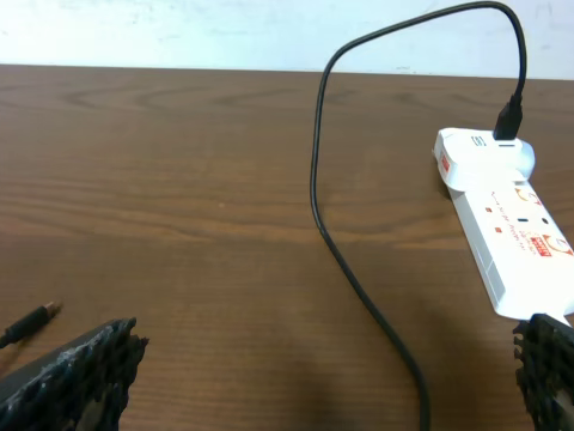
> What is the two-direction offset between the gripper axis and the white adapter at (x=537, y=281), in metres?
Right: 0.13 m; down: 0.06 m
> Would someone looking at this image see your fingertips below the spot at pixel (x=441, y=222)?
Yes
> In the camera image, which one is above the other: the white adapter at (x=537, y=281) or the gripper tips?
The white adapter at (x=537, y=281)
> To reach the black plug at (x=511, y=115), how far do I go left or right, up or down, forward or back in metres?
Right: 0.15 m; up: 0.02 m; forward: 0.23 m
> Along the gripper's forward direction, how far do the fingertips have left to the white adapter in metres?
0.13 m
